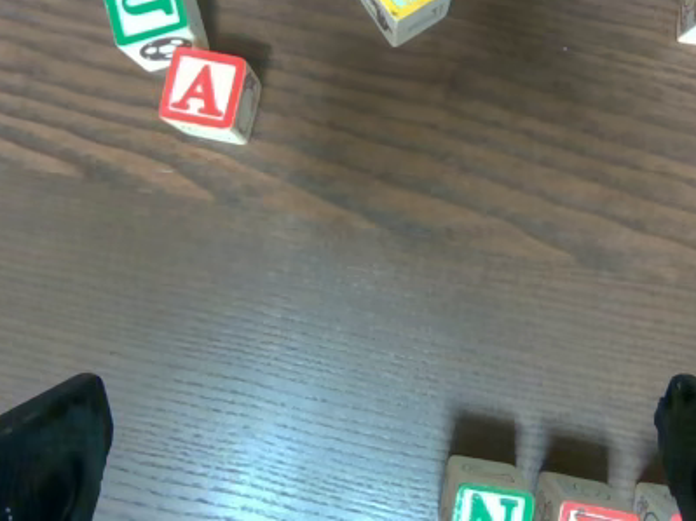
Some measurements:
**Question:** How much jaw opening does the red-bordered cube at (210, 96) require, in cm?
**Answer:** 3.6 centimetres

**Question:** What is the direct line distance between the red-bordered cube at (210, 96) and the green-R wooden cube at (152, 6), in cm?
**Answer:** 4.5 centimetres

